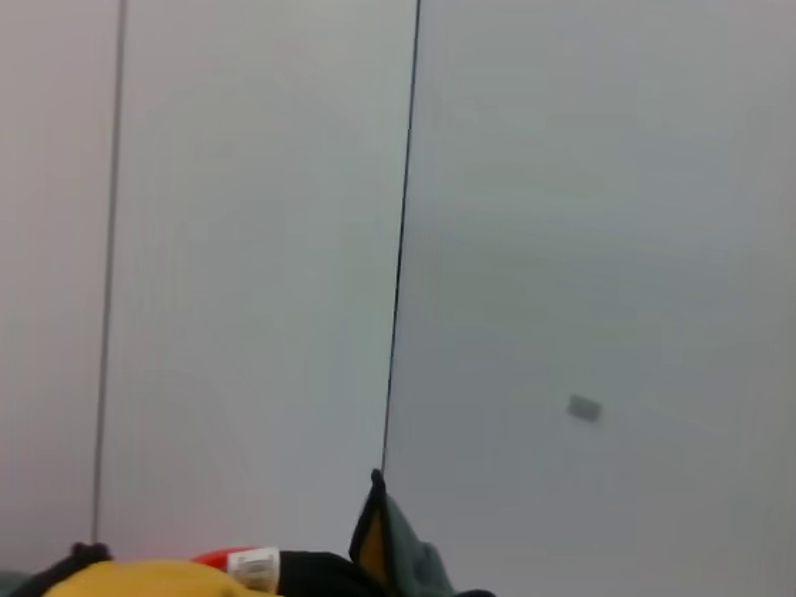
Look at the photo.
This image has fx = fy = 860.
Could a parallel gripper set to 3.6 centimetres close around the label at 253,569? Yes
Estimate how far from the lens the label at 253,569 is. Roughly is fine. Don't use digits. Thirty-seven centimetres
